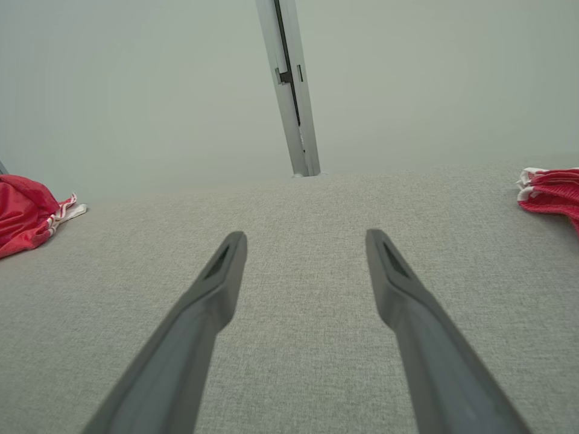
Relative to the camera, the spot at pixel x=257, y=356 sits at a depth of 8.4 in.
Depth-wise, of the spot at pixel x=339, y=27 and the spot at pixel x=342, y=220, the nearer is the spot at pixel x=342, y=220.
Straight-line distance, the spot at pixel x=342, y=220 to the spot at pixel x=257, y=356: 6.8 in.
